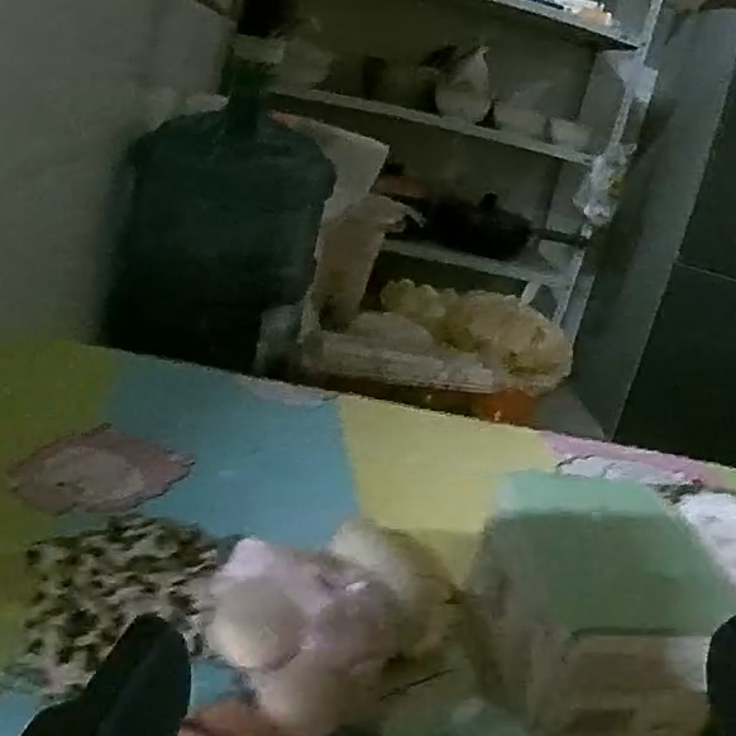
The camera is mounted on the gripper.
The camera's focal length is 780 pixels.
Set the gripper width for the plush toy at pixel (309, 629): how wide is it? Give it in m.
about 0.055 metres
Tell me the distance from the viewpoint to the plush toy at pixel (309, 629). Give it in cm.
about 20.5 centimetres
